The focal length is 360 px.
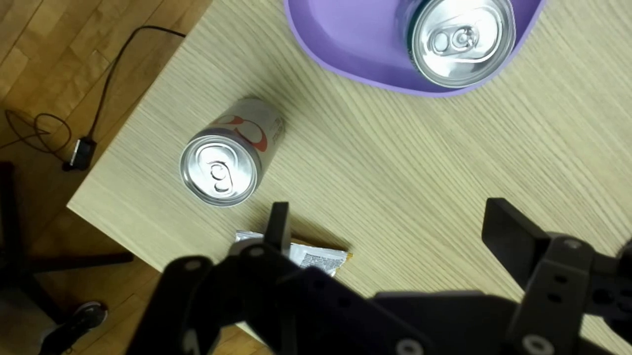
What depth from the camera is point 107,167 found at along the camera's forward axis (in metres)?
0.373

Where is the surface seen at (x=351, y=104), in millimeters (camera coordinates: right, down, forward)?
(30, -65, 322)

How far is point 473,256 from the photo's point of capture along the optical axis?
37.6 centimetres

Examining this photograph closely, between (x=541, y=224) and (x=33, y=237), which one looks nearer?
(x=541, y=224)

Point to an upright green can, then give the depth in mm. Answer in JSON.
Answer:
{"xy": [461, 42], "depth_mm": 192}

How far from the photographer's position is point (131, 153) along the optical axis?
363 mm

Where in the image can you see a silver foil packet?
(319, 259)

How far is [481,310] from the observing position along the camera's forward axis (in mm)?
92

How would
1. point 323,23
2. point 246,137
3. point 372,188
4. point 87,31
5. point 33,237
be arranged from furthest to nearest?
1. point 33,237
2. point 87,31
3. point 372,188
4. point 323,23
5. point 246,137

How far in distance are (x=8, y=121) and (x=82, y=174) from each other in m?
0.265

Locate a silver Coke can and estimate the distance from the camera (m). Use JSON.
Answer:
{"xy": [222, 167], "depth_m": 0.242}

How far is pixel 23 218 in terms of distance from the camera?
132.3cm

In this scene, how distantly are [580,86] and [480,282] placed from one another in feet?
0.698

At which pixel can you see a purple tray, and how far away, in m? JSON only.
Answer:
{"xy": [345, 44], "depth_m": 0.299}

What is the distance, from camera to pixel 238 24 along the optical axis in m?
0.302

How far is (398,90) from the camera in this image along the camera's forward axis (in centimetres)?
28.3

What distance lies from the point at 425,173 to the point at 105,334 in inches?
69.18

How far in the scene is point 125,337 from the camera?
1592 mm

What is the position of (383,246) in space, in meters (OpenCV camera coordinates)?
(0.069, 0.072, 0.382)

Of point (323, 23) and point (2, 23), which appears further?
point (2, 23)
